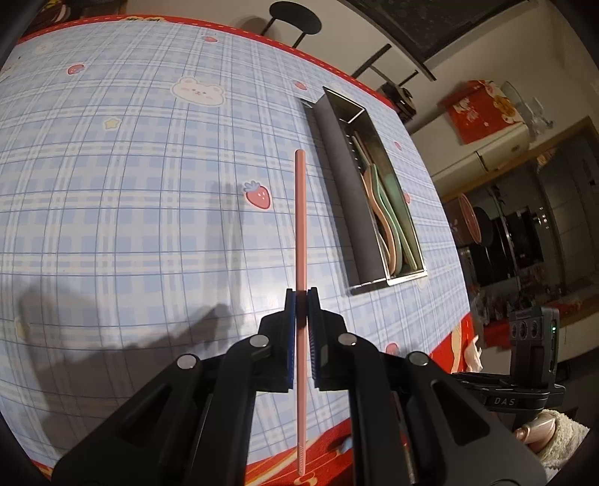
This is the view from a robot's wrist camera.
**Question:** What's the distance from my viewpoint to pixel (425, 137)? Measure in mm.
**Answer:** Approx. 1574 millimetres.

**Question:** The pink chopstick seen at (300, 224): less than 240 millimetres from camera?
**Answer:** Yes.

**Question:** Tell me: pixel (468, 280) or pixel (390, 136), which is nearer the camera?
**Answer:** Pixel (390, 136).

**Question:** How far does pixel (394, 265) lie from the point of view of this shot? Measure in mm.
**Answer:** Approx. 264 millimetres.

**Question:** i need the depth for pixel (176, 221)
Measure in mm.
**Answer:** Approx. 157 millimetres.

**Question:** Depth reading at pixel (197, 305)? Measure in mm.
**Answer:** Approx. 147 millimetres.

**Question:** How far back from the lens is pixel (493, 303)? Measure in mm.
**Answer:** Approx. 2186 millimetres.

